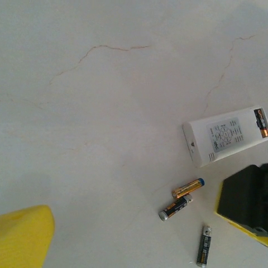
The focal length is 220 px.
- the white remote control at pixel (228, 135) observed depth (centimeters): 28.1
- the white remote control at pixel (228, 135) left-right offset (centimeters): 8.6 to the right
